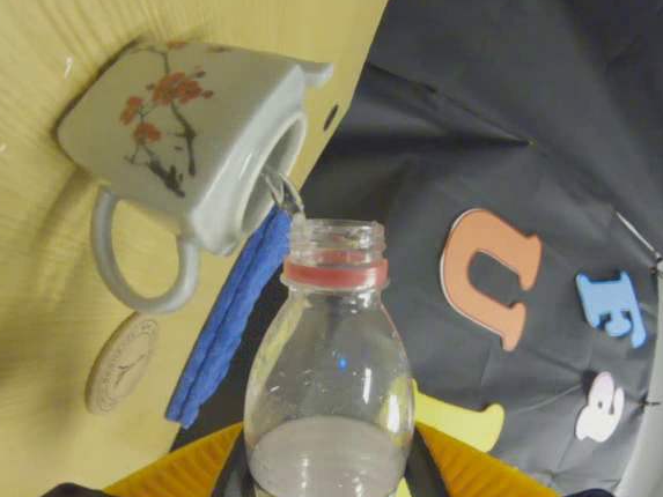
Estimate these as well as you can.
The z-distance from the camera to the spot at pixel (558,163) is 1.050 m.
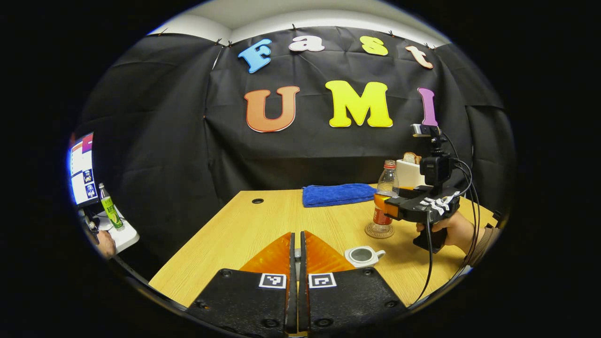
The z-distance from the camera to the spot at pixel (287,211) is 0.528 m.
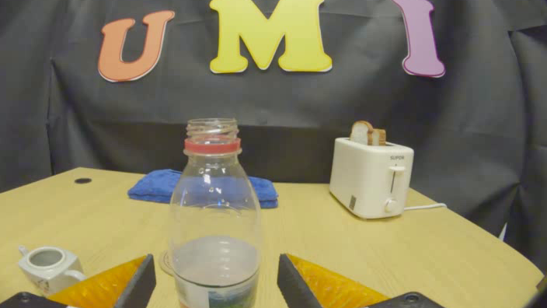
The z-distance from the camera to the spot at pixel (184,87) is 0.726 m.
